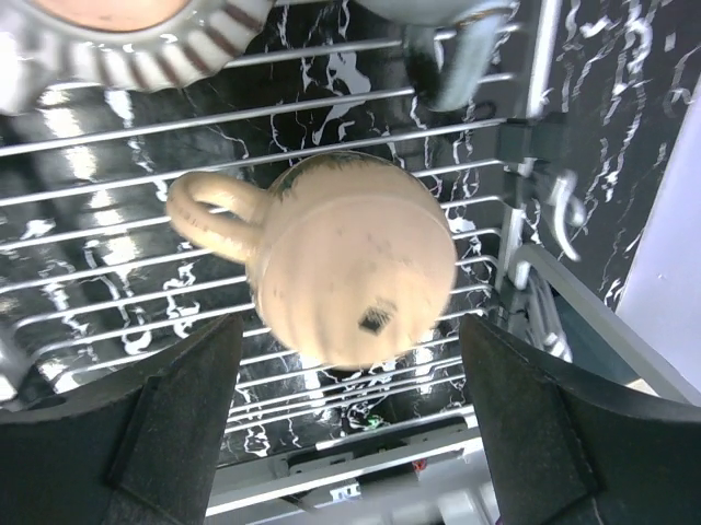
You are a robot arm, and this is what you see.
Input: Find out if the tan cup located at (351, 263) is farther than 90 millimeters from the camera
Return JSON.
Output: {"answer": true}
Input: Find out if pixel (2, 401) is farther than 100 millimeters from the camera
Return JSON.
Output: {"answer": true}
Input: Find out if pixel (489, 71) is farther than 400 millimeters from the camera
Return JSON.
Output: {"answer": false}
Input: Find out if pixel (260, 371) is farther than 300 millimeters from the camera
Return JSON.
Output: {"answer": true}
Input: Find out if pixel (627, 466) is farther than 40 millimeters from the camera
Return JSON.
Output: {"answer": true}
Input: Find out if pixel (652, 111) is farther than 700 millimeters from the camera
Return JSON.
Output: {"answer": false}
